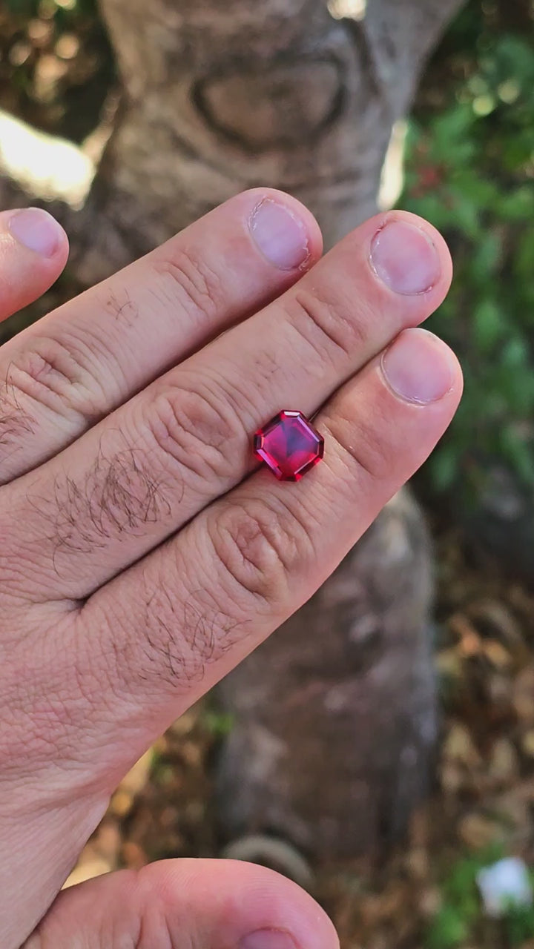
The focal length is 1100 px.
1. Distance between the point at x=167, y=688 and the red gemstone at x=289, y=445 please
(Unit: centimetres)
4.4 cm
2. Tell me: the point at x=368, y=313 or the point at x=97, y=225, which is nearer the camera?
The point at x=368, y=313
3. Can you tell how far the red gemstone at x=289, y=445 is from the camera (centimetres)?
18.0 cm
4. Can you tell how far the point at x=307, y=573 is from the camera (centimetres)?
18.4 cm
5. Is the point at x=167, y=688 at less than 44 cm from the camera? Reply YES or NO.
YES
